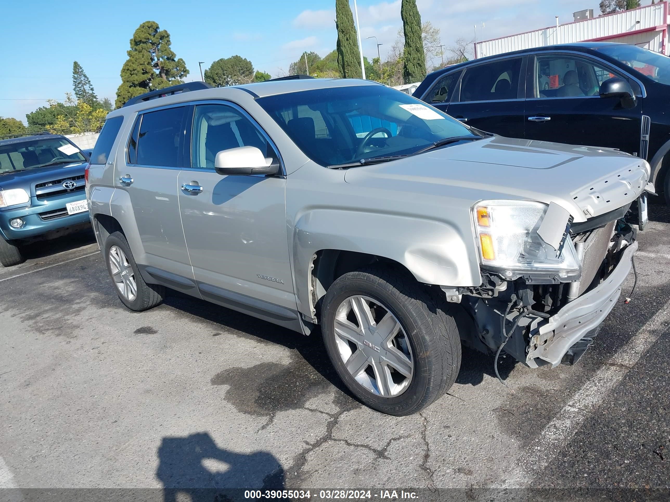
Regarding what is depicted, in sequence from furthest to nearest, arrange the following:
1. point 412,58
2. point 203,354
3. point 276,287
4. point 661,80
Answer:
1. point 412,58
2. point 661,80
3. point 203,354
4. point 276,287

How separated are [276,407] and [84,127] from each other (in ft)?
119

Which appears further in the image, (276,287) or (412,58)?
(412,58)

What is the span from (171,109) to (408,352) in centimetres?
275

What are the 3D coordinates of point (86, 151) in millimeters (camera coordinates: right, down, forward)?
(-4804, -1928, 10734)

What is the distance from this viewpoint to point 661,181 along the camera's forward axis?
5773mm

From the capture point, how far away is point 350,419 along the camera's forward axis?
10.2 ft

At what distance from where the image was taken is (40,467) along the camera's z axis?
3086 mm

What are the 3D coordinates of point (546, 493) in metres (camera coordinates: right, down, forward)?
(0.90, 1.04, 2.38)

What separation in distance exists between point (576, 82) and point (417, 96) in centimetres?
216

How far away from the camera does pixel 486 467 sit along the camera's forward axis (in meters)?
2.59

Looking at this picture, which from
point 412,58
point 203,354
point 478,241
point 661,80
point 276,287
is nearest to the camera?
point 478,241

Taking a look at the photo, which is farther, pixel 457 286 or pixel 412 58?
pixel 412 58

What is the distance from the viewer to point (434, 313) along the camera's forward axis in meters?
2.74

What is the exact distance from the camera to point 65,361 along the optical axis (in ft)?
14.7

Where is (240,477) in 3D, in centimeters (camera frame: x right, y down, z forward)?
(-47, 112, 275)

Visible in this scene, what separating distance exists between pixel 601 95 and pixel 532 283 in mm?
3907

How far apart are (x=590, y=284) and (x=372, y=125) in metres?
1.64

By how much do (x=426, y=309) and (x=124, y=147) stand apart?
131 inches

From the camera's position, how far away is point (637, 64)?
5988 mm

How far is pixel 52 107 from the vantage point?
59688 mm

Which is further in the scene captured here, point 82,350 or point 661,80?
point 661,80

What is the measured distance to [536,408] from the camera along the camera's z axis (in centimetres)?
299
